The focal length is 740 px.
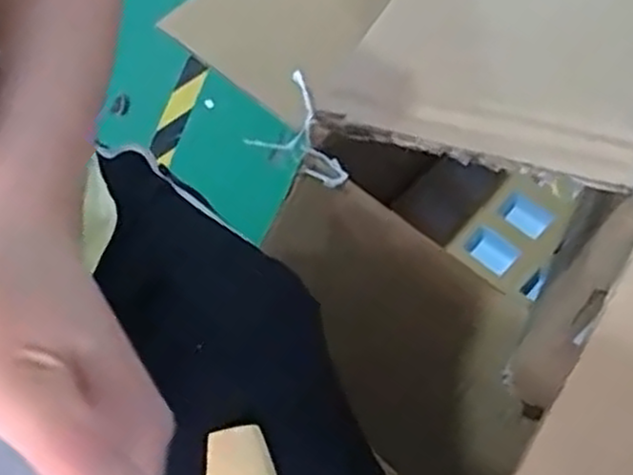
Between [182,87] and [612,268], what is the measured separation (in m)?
0.970

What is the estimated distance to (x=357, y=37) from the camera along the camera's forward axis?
0.662m

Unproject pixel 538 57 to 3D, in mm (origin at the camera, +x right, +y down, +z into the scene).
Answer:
(113, -92, 400)

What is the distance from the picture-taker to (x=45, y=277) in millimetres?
213

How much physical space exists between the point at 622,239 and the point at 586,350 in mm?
66

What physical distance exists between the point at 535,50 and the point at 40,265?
29.0 cm

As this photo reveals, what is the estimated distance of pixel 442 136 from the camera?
0.372 metres

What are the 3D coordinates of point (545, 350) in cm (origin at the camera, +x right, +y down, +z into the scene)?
(13.3, 6.7, 44.7)

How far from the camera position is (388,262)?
22.51 inches

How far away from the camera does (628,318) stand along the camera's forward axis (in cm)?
31.1

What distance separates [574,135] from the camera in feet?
1.172

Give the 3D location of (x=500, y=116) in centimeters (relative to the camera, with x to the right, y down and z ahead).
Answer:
(8.8, -5.8, 37.2)

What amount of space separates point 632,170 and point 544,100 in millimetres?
57

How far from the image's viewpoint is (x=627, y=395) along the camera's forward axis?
0.320m

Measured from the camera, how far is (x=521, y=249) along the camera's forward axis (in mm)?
885

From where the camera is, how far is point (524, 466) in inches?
12.59

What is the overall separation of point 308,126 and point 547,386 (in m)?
0.279
